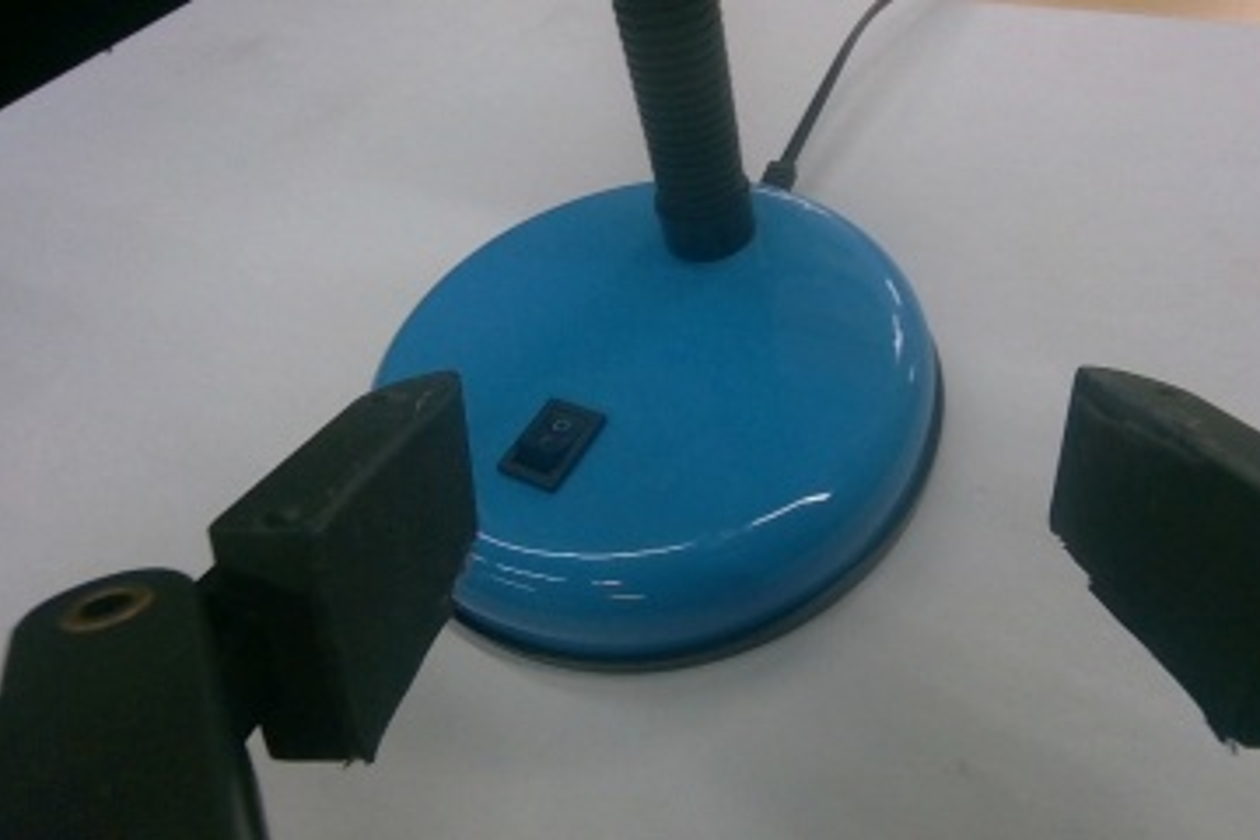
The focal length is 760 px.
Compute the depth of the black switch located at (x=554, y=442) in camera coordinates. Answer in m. The black switch located at (x=554, y=442) sits about 0.162 metres away.
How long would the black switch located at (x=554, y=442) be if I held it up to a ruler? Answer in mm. I'd say 20 millimetres.
